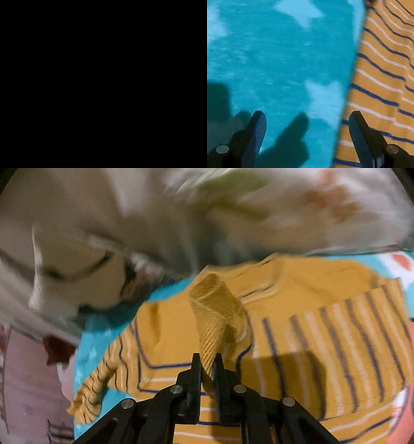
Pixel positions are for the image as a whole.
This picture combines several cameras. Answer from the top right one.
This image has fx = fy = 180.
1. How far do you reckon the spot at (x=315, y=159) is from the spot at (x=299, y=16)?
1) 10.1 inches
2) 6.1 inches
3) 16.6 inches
2
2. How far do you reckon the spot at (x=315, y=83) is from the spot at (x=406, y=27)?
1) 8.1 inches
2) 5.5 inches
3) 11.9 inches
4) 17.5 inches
1
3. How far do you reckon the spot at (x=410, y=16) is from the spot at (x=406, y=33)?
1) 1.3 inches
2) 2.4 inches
2
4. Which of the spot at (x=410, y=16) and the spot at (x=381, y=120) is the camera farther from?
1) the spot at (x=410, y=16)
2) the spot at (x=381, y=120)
1
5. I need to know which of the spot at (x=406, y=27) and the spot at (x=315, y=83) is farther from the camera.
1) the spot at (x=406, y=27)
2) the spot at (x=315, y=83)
1
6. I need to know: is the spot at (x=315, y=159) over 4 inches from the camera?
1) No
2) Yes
2
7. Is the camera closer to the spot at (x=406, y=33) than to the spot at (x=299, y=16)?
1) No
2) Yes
1
